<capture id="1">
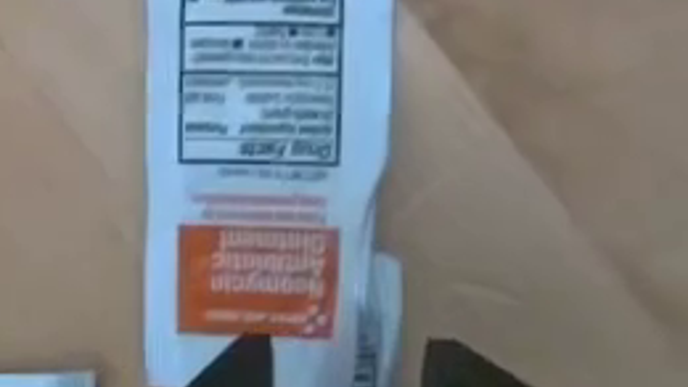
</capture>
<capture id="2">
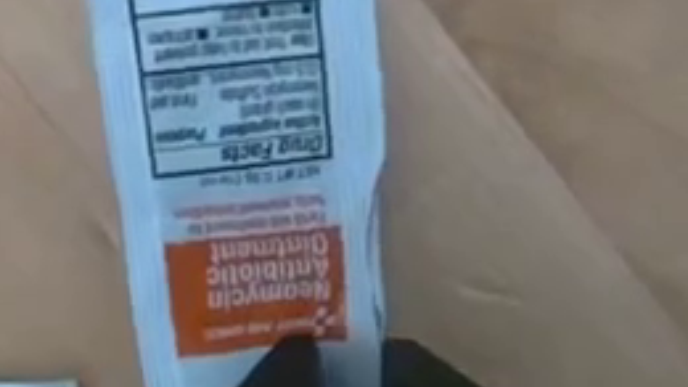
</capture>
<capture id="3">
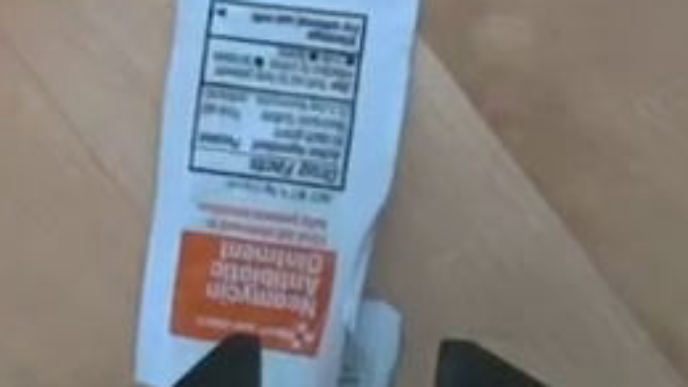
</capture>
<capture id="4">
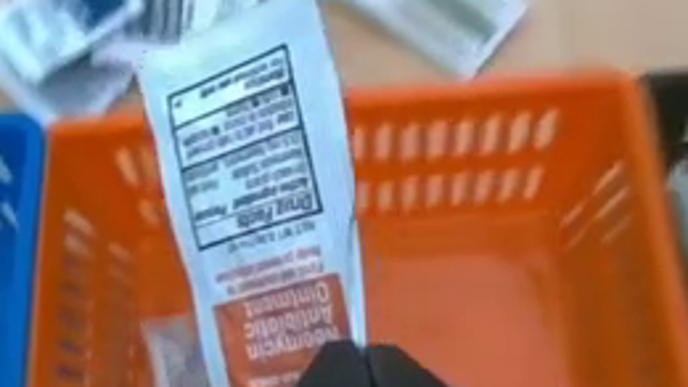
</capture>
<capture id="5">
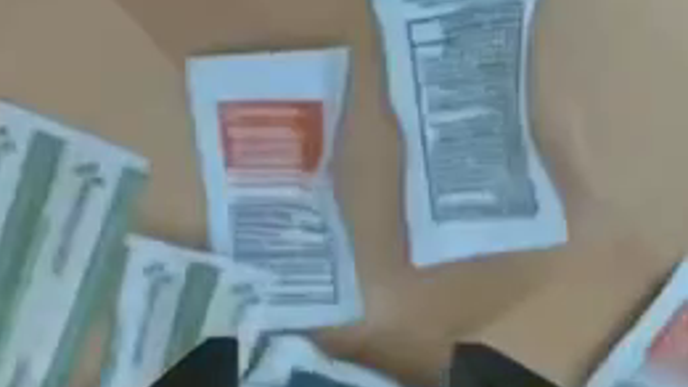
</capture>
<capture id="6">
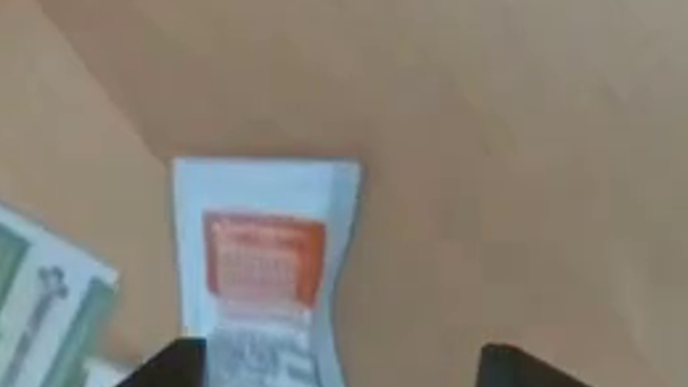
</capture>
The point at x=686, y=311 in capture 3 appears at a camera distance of 11.6 centimetres.
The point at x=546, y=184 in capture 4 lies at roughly 24.9 centimetres from the camera.
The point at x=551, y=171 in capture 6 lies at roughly 13.8 centimetres from the camera.
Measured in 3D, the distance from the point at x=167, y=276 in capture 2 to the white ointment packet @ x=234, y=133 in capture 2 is 1.9 centimetres.
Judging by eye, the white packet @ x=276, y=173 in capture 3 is 11.8 centimetres from the camera.
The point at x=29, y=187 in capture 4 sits 20.9 centimetres from the camera.
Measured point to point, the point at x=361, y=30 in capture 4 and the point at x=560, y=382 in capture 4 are 13.1 centimetres apart.
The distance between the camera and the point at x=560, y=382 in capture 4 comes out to 23.8 centimetres.
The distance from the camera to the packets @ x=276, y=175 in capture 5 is 17.5 centimetres.
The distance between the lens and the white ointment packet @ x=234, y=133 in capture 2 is 10.3 centimetres.
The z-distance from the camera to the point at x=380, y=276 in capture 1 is 11.5 centimetres.
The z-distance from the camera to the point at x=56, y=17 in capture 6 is 13.9 centimetres.
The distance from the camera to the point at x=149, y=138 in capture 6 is 14.2 centimetres.
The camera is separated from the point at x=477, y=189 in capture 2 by 10.7 centimetres.
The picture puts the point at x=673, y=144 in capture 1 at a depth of 11.4 centimetres.
